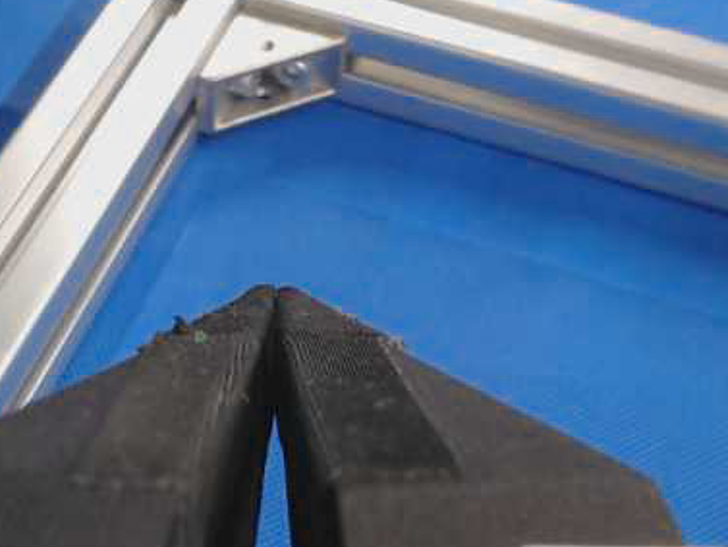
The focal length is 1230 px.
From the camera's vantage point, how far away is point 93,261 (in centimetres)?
27.3

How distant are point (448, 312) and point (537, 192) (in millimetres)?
49

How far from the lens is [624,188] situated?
327 mm

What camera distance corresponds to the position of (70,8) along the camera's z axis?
0.35 m

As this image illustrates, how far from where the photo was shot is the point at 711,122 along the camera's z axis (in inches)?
12.08

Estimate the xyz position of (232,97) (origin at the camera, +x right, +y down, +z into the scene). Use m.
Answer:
(-0.035, -0.046, 0.323)

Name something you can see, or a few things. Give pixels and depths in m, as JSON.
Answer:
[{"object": "corner bracket", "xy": [271, 74], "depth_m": 0.320}]

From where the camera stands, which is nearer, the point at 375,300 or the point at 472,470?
the point at 472,470

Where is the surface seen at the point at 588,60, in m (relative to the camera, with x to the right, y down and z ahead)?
(0.056, -0.054, 0.317)

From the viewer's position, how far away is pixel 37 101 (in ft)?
1.06

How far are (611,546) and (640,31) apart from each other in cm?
27.0

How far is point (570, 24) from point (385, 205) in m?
0.07

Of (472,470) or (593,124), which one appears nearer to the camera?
(472,470)

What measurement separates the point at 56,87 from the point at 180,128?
0.04 m

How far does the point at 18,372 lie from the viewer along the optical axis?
246 mm

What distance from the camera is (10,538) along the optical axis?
69 mm

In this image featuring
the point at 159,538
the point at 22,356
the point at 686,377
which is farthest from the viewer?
the point at 686,377

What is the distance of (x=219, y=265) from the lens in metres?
0.29
